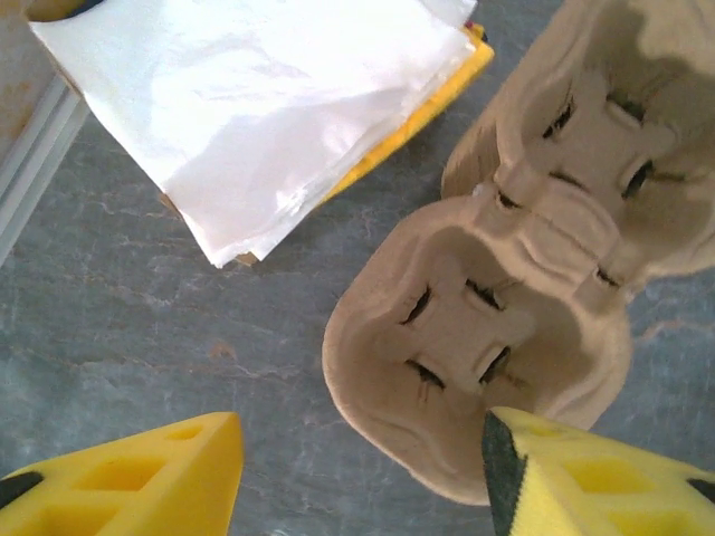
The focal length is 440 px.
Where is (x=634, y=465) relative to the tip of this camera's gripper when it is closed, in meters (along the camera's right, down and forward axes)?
(0.042, -0.005, -0.028)

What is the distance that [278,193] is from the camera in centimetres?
25.7

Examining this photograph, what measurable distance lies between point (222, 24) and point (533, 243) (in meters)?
0.253

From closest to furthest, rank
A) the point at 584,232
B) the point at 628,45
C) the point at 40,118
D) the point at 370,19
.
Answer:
the point at 584,232
the point at 628,45
the point at 370,19
the point at 40,118

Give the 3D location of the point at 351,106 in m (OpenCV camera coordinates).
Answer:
(0.000, -0.099, 0.266)

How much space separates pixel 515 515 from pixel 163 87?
31.0 cm

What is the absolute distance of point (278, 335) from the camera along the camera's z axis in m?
0.316

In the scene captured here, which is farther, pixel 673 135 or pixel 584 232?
pixel 673 135

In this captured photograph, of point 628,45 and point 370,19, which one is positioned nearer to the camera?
point 628,45

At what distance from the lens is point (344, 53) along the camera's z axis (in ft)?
0.903

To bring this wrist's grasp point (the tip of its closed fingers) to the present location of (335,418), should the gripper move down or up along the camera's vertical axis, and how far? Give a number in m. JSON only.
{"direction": "down", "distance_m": 0.071}

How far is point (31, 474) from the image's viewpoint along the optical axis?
0.218ft

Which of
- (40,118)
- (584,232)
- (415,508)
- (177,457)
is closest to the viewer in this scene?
(177,457)

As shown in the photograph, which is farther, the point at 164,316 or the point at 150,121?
the point at 164,316

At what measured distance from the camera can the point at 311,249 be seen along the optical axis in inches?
12.65

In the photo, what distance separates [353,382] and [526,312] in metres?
0.089

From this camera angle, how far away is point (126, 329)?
0.315 m

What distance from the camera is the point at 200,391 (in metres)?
0.312

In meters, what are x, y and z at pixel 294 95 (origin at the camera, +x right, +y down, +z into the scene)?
(-0.037, -0.111, 0.281)

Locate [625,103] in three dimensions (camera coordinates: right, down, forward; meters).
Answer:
(0.128, -0.078, 0.203)

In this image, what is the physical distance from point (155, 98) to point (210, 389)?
0.662 ft

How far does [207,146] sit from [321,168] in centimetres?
8.4

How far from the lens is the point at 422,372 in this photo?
205 mm

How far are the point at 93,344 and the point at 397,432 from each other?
0.822 feet

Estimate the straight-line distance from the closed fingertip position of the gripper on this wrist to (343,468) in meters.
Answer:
0.241

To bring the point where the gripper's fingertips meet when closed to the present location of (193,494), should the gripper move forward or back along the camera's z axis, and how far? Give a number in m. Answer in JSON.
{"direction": "back", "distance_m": 0.022}

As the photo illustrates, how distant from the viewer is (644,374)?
0.319 metres
